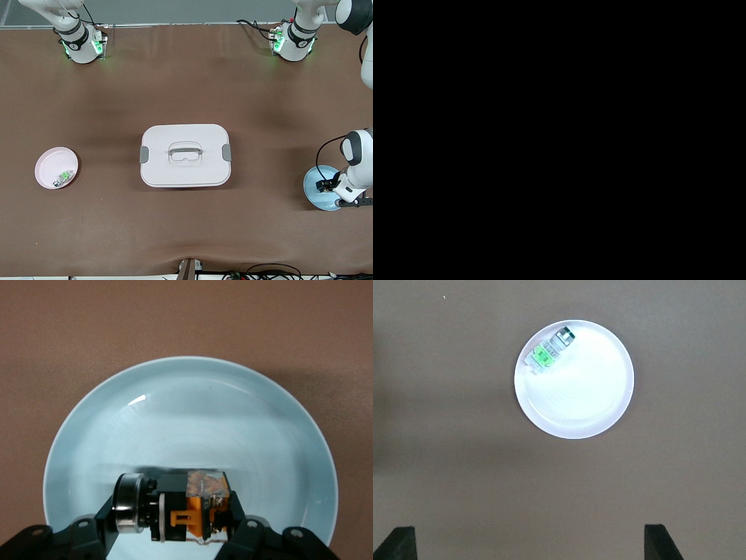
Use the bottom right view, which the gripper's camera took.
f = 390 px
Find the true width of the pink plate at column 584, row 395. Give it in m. 0.19 m
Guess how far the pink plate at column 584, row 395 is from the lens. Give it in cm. 61 cm
